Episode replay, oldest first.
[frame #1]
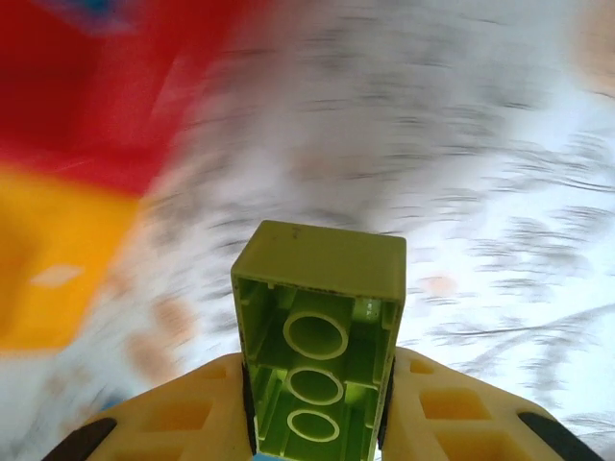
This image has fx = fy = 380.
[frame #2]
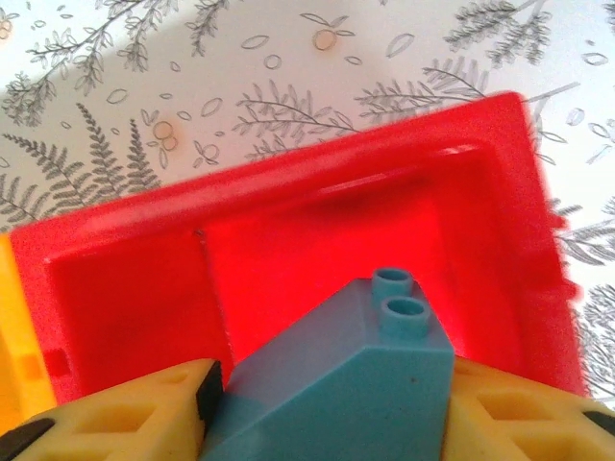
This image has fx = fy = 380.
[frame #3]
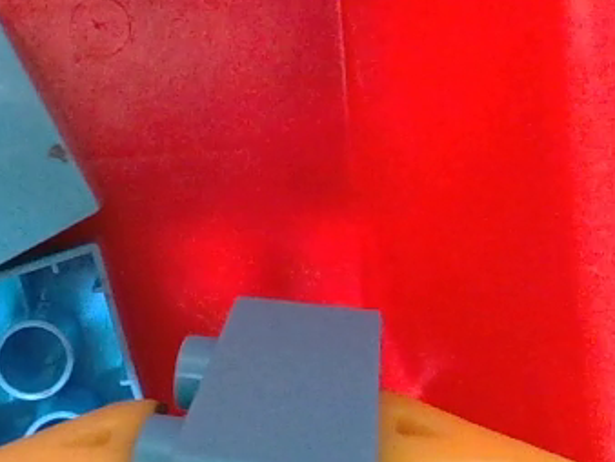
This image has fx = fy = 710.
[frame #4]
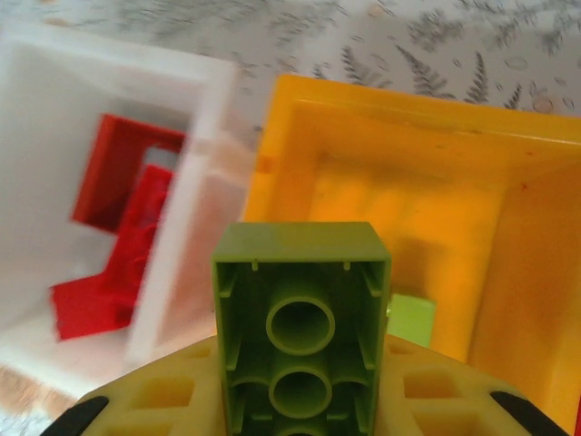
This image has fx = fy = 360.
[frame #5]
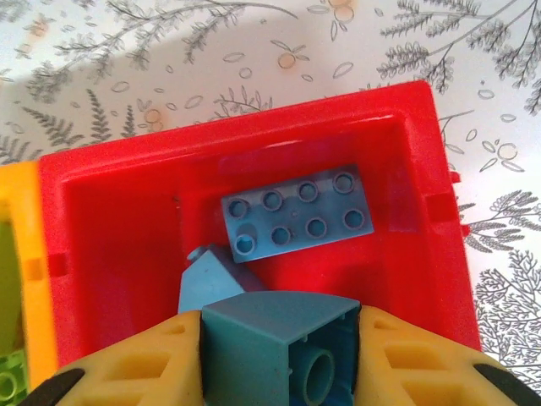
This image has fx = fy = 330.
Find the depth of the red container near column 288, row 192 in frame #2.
0.08 m
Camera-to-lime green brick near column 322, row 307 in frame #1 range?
0.07 m
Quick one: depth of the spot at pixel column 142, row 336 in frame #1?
0.22 m
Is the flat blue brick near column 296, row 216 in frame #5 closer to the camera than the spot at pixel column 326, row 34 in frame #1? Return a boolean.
False
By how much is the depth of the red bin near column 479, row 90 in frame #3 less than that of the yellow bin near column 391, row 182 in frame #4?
0.09 m
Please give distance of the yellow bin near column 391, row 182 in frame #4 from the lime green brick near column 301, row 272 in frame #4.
0.14 m
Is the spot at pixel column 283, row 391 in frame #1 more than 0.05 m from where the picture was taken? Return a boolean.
True
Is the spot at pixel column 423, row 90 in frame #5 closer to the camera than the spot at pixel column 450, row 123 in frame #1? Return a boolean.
True
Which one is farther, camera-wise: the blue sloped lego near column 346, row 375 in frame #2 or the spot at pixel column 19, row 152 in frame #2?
The spot at pixel column 19, row 152 in frame #2
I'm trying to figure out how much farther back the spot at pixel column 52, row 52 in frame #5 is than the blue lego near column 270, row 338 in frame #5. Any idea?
0.12 m
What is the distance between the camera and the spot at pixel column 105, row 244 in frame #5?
0.11 m
